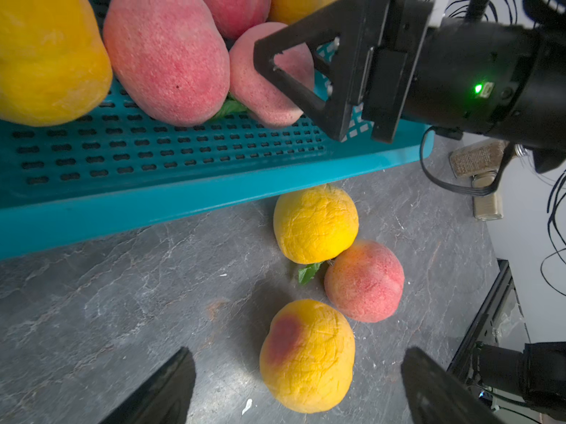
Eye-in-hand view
The gripper needs to line up with the blushed yellow peach seen at (x=308, y=357); what side-to-side move does that take, in millimeters? Number only. Positive means right.
7
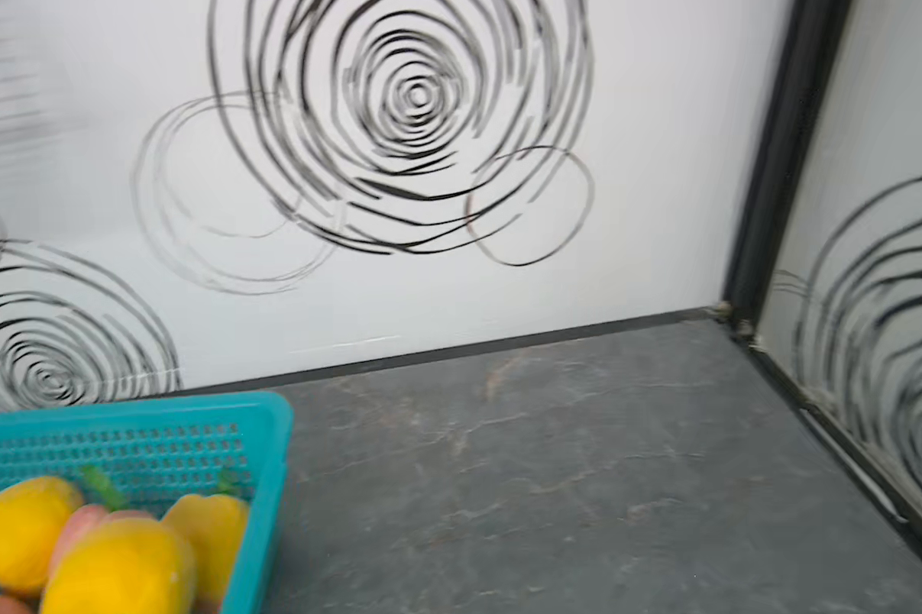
The gripper needs to line up with the basket seen at (x=273, y=476); what side-to-side move does that take, in millimeters? Number only. Positive means right.
-80
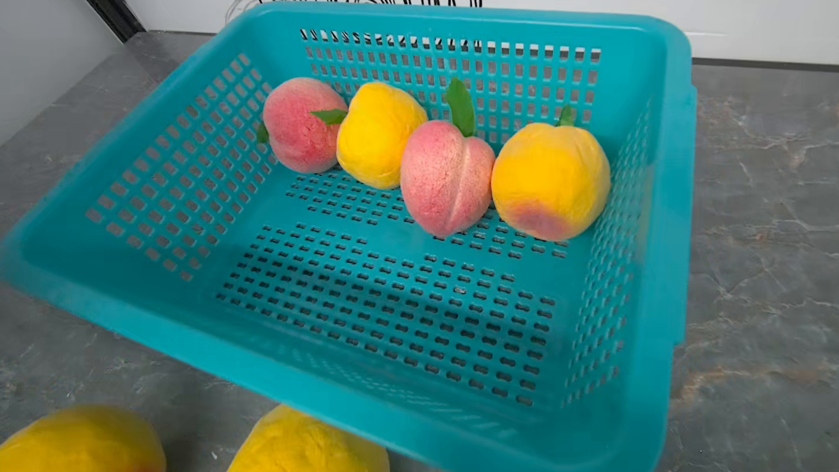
The gripper needs to line up with the teal basket seen at (x=453, y=17); what side-to-side move does that take, in millimeters? Number only. Positive means right.
-17
